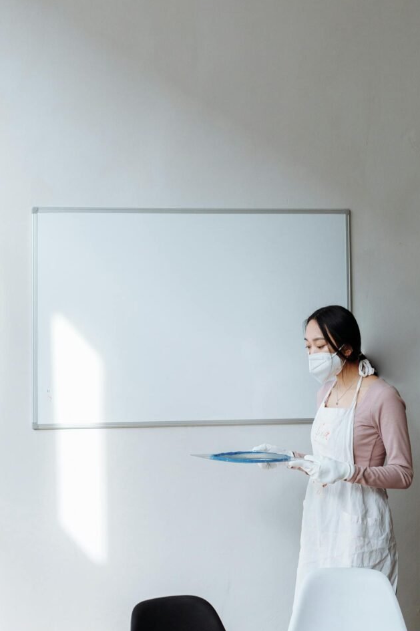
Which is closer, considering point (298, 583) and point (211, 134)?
point (298, 583)

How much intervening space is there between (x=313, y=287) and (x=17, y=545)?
1.47 meters

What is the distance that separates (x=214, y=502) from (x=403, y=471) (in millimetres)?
812

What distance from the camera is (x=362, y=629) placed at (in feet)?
7.33

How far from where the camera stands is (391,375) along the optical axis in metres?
3.22

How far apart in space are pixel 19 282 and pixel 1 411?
48 cm

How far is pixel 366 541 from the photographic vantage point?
104 inches

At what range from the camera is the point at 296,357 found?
3148mm

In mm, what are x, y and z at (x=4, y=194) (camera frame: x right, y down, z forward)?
(-757, -443, 3036)

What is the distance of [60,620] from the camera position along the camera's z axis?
2.94 meters

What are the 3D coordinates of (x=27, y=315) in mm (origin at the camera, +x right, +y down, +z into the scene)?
(-671, 1, 3015)

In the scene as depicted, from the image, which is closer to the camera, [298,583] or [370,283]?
[298,583]

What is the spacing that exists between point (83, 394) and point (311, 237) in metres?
1.06

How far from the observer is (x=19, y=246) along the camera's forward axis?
3032mm

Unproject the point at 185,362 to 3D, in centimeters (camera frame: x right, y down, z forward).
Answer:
(-9, 18, 308)

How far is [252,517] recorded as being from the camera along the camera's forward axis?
3.08 metres

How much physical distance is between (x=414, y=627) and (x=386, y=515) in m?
0.72

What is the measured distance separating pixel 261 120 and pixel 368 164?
0.46 meters

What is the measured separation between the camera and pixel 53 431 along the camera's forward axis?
118 inches

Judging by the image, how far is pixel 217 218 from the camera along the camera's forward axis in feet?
10.3
